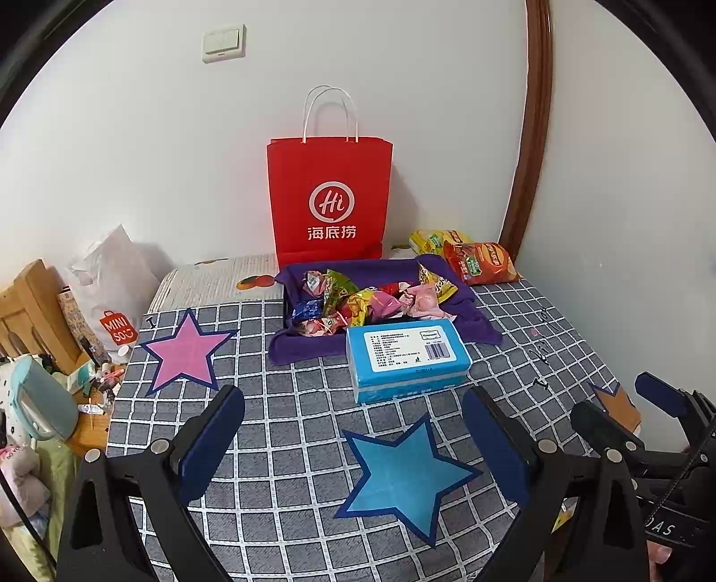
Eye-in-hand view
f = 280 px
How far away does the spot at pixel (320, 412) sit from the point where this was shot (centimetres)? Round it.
33 cm
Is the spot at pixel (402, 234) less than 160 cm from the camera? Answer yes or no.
Yes
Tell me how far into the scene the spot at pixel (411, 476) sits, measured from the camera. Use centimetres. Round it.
27 cm
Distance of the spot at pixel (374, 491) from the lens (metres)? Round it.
0.25 m
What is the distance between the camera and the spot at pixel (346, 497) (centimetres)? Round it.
24 cm
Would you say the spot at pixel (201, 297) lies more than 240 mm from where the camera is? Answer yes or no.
Yes
